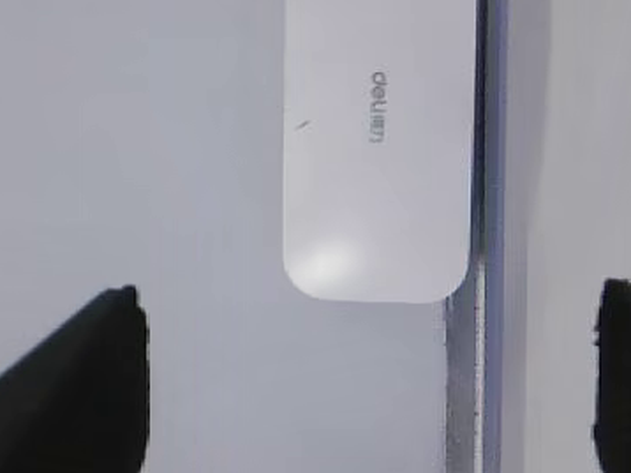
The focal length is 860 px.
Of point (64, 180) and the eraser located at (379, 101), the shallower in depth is the eraser located at (379, 101).
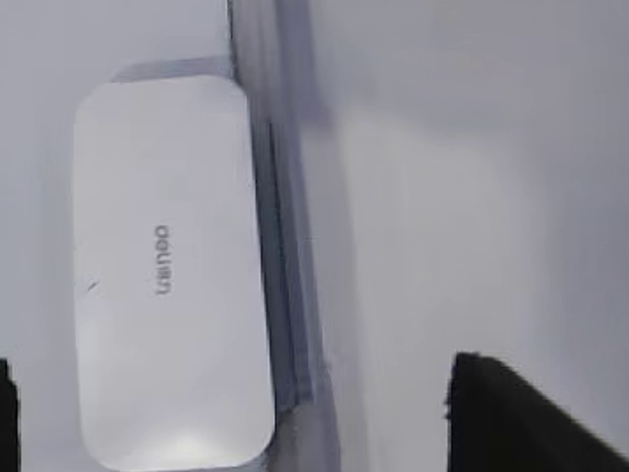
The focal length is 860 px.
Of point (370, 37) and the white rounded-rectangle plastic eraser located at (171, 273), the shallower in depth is the white rounded-rectangle plastic eraser located at (171, 273).
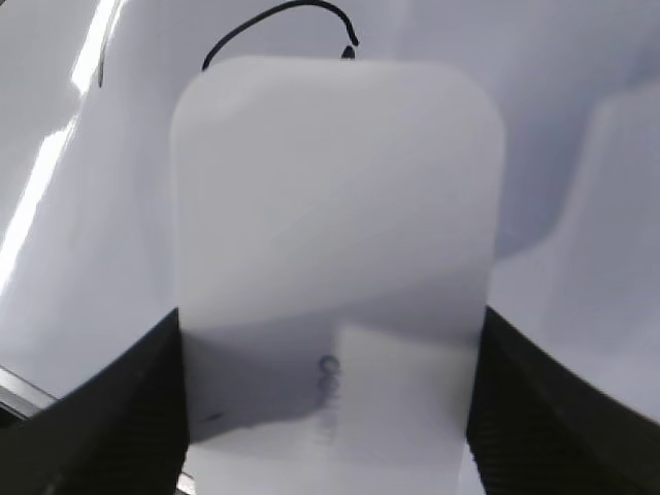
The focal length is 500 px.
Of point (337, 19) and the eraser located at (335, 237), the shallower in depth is the eraser located at (335, 237).
